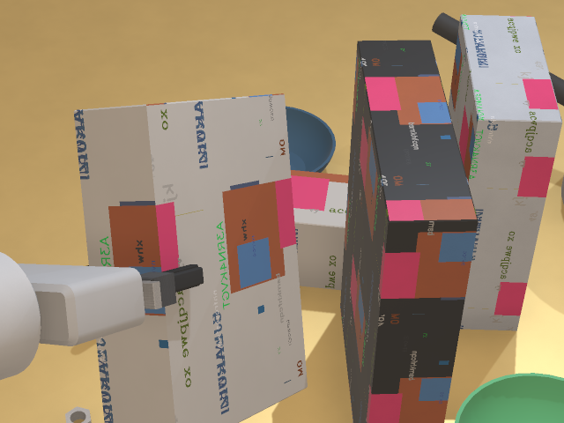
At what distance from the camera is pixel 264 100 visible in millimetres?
760

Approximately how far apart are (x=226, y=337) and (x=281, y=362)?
0.233 feet

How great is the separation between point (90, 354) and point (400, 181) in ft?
1.23

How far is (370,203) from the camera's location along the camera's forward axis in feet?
2.44

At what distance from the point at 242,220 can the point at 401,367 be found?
145mm

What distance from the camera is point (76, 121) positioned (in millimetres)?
683

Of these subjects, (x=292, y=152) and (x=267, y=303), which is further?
(x=292, y=152)

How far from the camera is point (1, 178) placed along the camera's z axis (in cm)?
111.9

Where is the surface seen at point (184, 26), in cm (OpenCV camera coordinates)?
(-11.8, -22.3, 134.1)

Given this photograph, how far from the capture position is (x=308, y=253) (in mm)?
979

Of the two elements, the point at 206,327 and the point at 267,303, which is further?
the point at 267,303

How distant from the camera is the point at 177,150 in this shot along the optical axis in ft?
2.22

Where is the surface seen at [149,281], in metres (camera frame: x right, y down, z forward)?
(-0.074, 0.039, 0.623)

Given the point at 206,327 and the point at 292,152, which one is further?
the point at 292,152

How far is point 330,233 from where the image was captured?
3.149 ft

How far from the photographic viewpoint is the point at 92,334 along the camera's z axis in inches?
23.08

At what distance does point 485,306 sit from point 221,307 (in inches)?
12.49

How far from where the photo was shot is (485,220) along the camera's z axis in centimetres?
88.6

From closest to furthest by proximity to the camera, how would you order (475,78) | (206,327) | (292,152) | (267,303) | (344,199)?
(206,327), (267,303), (475,78), (344,199), (292,152)

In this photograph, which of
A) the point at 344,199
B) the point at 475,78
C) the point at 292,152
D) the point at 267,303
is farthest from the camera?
the point at 292,152

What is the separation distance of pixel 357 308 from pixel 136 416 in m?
0.22

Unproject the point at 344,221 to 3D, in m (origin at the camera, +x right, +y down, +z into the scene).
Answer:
(0.054, 0.009, 0.959)

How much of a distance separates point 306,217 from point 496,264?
167 millimetres
